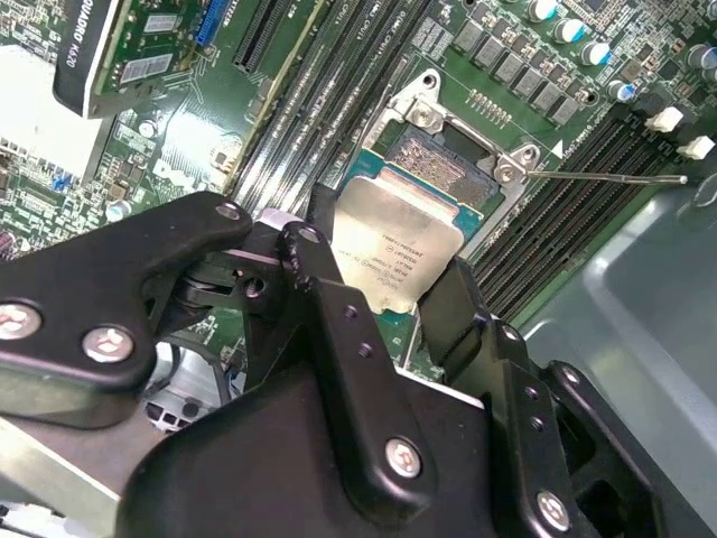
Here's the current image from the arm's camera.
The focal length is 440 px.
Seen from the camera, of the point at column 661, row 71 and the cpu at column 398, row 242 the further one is the point at column 661, row 71.
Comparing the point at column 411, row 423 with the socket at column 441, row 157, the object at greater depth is the socket at column 441, row 157.
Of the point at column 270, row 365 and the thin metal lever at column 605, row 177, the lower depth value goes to the point at column 270, row 365.
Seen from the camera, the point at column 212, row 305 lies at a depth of 0.101 m.
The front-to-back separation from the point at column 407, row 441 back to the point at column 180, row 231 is 0.025 m.
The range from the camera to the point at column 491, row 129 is 0.195 m.
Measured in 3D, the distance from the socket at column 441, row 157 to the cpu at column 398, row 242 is 0.074 m.
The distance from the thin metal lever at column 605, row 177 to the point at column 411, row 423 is 0.177 m.
